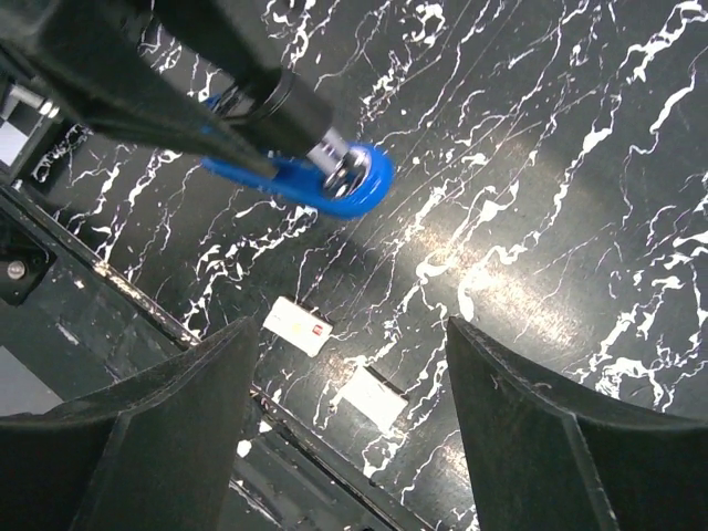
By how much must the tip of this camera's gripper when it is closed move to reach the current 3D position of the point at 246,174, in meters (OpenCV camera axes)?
(-0.057, -0.071, 0.084)

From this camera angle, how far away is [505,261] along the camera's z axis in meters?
0.379

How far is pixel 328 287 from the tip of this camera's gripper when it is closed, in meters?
0.254

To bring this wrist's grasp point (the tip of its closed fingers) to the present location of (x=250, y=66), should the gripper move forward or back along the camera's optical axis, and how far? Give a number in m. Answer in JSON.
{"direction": "forward", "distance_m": 0.029}

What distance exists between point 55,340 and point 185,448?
0.450 meters

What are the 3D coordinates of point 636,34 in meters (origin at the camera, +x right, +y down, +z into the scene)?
(0.249, -0.208, 0.379)

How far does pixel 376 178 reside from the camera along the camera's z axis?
0.617 ft

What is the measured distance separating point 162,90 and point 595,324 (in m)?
0.362

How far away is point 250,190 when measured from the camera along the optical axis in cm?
42.3

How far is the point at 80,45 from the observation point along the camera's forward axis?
4.39 inches

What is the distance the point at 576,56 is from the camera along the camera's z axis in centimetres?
38.5

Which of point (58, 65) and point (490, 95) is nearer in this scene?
point (58, 65)

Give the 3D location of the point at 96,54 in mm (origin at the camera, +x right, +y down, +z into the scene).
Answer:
(-71, -59, 117)

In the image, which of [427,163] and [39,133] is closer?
[427,163]

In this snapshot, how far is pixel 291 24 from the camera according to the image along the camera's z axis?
43.2 centimetres

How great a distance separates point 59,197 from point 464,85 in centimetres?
42.9

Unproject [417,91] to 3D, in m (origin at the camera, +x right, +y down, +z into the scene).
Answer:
(0.059, -0.167, 0.405)

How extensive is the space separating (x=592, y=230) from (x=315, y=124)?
0.302m

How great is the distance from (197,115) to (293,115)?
35 mm

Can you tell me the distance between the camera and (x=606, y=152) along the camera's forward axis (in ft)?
1.227

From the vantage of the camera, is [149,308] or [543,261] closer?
[543,261]

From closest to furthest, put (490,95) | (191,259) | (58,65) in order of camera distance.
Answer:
(58,65) < (490,95) < (191,259)

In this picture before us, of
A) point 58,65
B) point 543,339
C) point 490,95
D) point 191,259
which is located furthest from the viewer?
point 191,259

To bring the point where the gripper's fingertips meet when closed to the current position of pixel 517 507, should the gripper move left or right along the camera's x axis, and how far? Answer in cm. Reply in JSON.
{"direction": "right", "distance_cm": 3.3}

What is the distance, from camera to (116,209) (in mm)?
444

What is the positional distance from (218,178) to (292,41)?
6.13 inches

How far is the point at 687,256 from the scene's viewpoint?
0.356 meters
